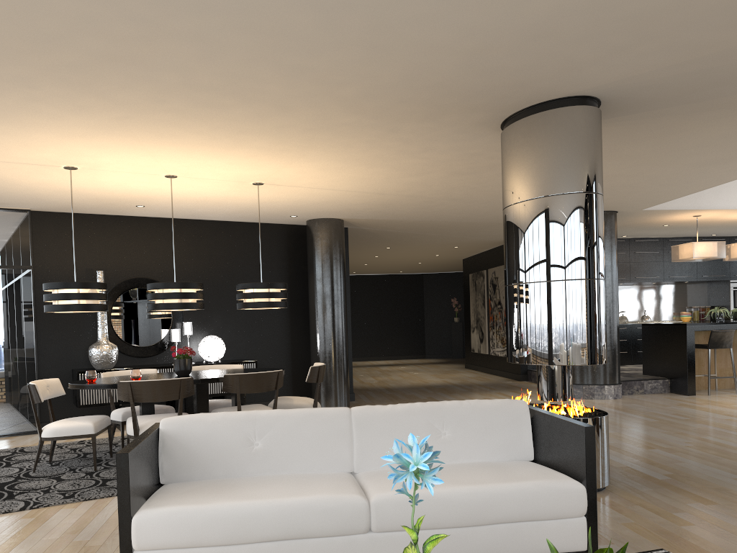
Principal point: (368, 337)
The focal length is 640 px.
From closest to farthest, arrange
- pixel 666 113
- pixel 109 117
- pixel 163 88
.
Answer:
pixel 163 88
pixel 109 117
pixel 666 113

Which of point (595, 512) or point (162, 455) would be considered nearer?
point (595, 512)

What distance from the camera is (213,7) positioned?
2.98m

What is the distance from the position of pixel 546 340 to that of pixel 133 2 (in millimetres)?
3219

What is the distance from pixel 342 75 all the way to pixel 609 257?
6.50 m

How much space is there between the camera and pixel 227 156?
18.4 feet

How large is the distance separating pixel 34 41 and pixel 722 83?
163 inches

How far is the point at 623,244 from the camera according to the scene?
12.5 m

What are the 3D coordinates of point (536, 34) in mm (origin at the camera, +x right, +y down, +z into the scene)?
(893, -1607, 3378)

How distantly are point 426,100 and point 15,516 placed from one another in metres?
3.97

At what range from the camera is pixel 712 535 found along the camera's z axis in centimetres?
351

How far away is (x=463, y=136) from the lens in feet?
17.1

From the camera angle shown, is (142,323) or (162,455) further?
(142,323)

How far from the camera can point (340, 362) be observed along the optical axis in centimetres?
913

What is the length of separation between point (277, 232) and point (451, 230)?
3.08 m

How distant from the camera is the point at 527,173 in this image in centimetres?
456

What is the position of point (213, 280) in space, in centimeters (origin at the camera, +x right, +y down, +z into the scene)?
(-217, -80, 891)

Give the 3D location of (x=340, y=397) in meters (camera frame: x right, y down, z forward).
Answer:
(-0.41, 0.86, 9.14)

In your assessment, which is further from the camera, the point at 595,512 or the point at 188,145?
the point at 188,145

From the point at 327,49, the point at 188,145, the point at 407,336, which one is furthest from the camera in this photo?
the point at 407,336

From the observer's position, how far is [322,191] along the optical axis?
23.7ft

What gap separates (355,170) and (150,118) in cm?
224

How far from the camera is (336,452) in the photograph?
10.6 ft
